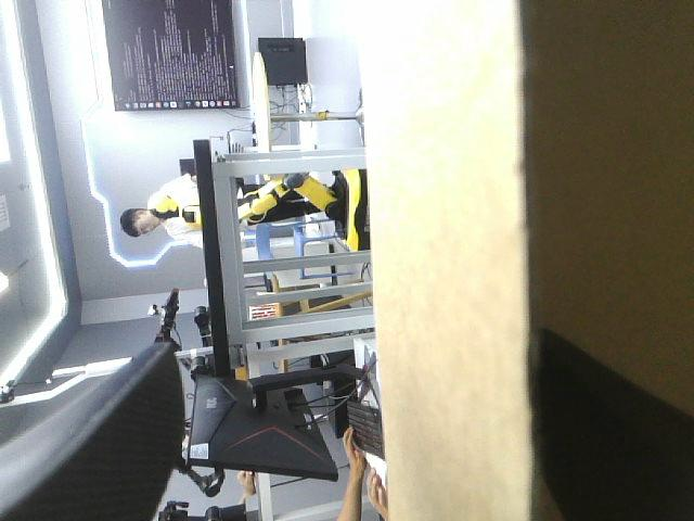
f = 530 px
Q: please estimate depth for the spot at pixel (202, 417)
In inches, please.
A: 63.1 in
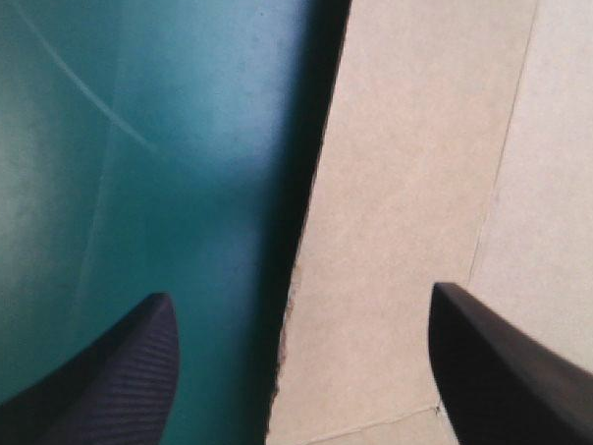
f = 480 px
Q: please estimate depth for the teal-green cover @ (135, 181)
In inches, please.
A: 7.2 in
